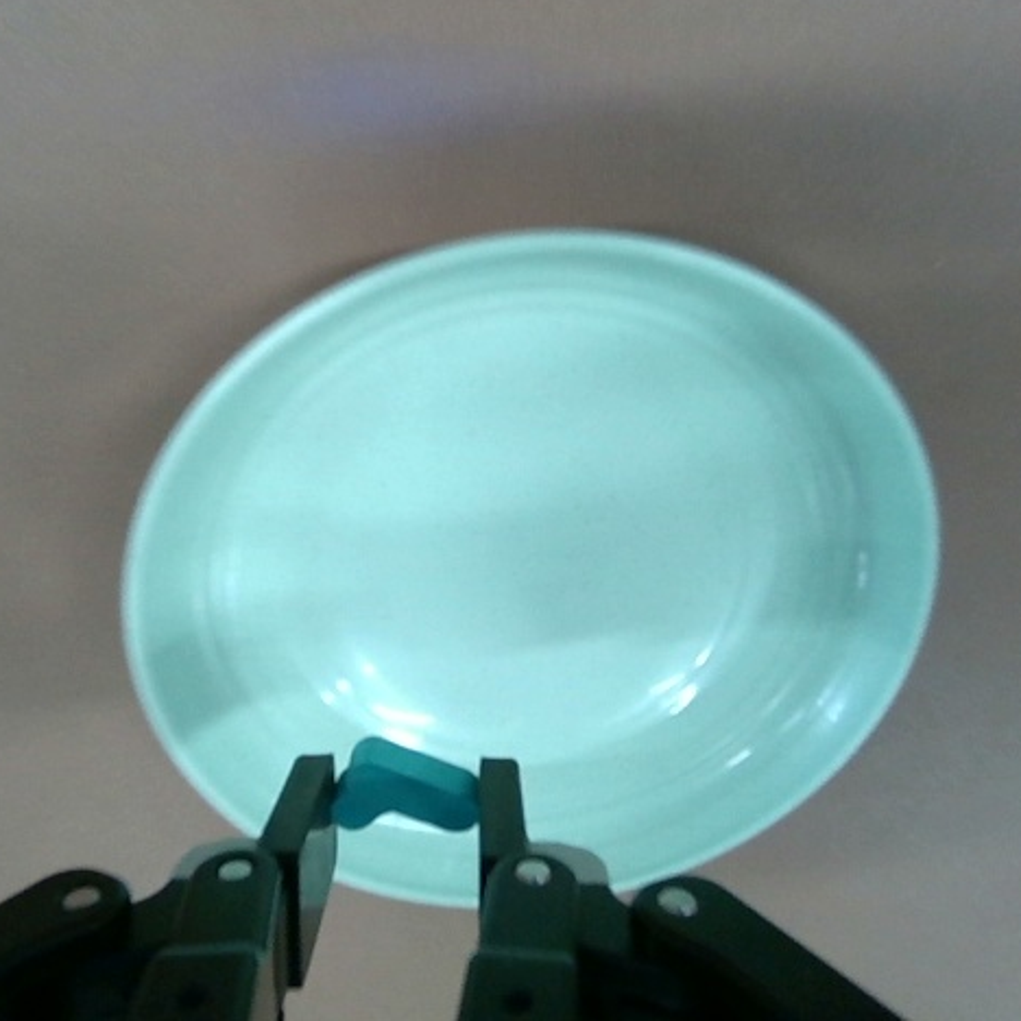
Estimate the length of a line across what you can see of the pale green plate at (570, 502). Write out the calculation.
Actual size ≈ 18.8 cm
Edges: (144, 491), (931, 603)
Apparent size = √((931 − 144)² + (603 − 491)²) = 795 px
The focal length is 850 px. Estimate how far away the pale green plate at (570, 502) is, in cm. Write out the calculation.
Depth = focal length × actual size ÷ apparent size = 850 × 18.8 ÷ 795 = 20.1 cm
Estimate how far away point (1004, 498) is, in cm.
22.6
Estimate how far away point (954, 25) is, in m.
0.171
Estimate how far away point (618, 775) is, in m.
0.256
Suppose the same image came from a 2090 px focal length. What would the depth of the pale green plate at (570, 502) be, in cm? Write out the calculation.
Depth = focal length × actual size ÷ apparent size = 2090 × 18.8 ÷ 795 = 49.4 cm
